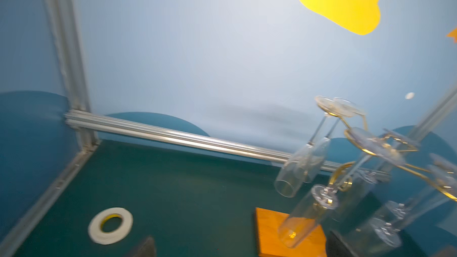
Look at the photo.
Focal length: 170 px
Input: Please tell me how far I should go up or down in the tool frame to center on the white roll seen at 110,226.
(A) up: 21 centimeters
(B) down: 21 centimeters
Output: (B)
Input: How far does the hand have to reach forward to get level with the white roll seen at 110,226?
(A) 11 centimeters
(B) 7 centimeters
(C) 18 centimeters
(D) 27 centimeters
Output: (C)
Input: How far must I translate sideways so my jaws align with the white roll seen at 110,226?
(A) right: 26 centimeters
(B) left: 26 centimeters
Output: (B)
